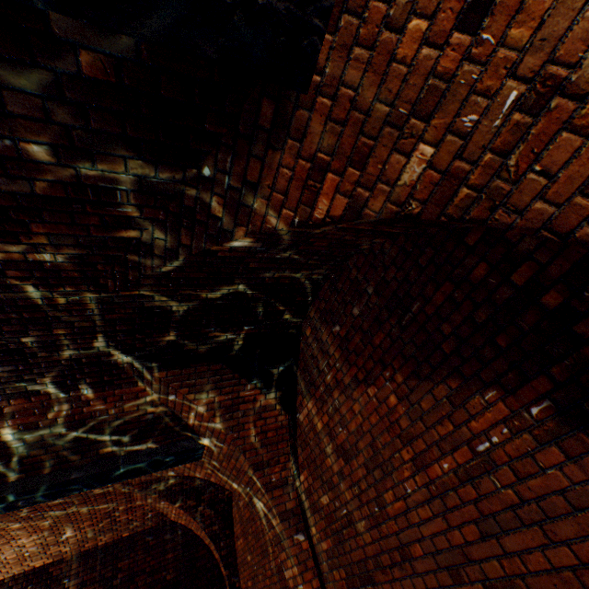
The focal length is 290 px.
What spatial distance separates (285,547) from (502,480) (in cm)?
332

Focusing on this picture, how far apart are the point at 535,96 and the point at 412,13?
0.59 metres

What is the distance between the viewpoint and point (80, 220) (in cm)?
190

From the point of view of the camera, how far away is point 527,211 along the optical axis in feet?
4.06

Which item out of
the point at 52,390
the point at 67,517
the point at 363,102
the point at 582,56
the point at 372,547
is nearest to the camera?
the point at 582,56

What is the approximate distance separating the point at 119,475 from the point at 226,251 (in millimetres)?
3710

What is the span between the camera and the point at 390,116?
4.62 ft

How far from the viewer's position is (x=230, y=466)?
4.33m

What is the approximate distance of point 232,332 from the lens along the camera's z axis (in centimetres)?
342

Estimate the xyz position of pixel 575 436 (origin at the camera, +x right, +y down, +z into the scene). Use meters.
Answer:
(1.35, 0.68, 1.42)

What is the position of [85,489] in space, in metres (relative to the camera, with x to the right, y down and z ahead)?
(-2.77, 2.57, 3.89)

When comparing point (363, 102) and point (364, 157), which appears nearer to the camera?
point (363, 102)

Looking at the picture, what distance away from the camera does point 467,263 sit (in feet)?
6.13

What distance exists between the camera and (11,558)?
18.7 ft

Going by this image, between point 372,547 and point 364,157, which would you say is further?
point 372,547

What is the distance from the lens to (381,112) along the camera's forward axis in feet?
4.64

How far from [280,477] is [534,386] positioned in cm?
354

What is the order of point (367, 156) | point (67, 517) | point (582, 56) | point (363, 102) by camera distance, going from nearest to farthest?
point (582, 56) → point (363, 102) → point (367, 156) → point (67, 517)

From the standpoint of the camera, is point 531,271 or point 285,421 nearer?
point 531,271

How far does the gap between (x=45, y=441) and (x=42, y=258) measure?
2.49 m

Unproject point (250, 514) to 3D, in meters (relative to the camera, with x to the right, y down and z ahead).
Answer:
(-0.88, 4.44, 5.93)

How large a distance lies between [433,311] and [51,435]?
4.15 meters

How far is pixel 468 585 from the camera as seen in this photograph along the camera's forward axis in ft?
6.27
